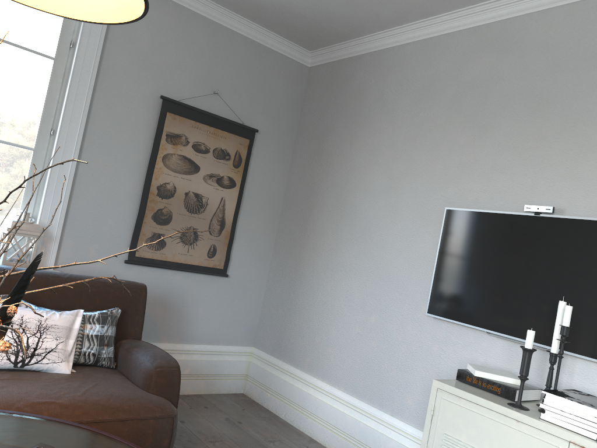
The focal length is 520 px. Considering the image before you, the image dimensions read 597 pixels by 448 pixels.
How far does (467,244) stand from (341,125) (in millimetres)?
1449

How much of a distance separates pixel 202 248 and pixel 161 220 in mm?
372

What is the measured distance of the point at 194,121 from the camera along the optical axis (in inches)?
141

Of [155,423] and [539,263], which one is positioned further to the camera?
[539,263]

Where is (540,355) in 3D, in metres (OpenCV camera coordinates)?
(1.11, 0.62, 2.38)

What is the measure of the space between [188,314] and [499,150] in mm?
2349

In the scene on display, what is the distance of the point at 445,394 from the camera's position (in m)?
2.14

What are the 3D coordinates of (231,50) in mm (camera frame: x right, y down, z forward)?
(-491, -1240, 3769)

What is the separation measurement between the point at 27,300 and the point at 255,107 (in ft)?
7.01

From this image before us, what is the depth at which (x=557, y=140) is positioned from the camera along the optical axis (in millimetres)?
2507

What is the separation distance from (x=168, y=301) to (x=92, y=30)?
1.83 meters

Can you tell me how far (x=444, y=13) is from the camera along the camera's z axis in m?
3.10

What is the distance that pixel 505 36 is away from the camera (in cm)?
284

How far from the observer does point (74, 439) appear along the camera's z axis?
158 centimetres

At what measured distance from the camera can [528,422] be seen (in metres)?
1.86

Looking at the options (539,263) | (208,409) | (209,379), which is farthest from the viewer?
(209,379)

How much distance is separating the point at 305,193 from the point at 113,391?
7.04 feet

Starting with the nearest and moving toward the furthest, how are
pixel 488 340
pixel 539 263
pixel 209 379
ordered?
pixel 539 263, pixel 488 340, pixel 209 379

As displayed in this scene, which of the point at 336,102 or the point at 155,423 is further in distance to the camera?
the point at 336,102

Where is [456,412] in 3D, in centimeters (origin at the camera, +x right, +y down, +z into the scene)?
(64, 77, 208)

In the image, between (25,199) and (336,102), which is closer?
(25,199)

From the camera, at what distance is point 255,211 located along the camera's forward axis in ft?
13.2

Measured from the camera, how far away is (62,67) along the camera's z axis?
3.13 m
